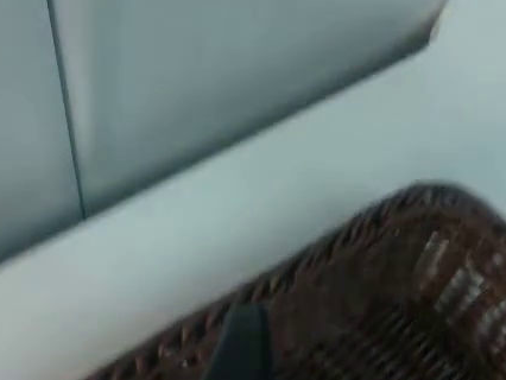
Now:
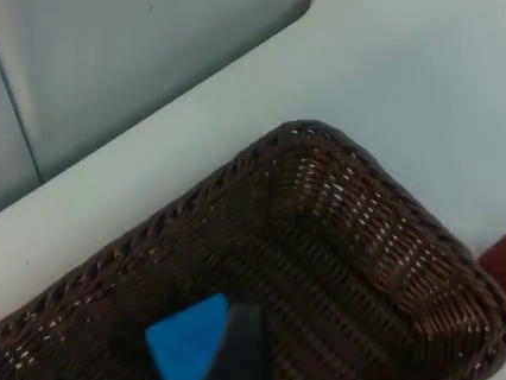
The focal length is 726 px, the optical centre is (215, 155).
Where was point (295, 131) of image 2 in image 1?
[429, 194]
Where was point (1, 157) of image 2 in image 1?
[40, 181]
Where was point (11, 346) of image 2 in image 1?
out of view
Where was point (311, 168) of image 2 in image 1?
[443, 246]
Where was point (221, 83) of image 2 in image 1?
[319, 122]
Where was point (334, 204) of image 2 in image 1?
[467, 300]
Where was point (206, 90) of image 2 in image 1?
[299, 128]
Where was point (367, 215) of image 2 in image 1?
out of view
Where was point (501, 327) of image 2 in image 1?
out of view
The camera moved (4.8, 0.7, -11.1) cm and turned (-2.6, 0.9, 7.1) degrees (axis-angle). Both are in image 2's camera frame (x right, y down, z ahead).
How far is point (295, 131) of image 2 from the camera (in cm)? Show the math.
Match in image 1: (429, 194)
Lens distortion: small
Corrected for the turn = (429, 194) rotated by (2.6, -0.9, -7.1) degrees = (418, 135)
Parallax in x = 418 - 295 = 123 px
Pixels from centre = 418 - 215 = 203 px
Depth = (focal length * move right - pixels from centre * move ahead) / parallax = (726 * 4.8 - 203 * (-11.1)) / 123 = (3484.8 - (-2253.3)) / 123 = 5738.1 / 123 = 46.7 cm
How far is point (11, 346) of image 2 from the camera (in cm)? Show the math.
Match in image 1: out of view, so can't triangulate
Depth ~ 40.2 cm
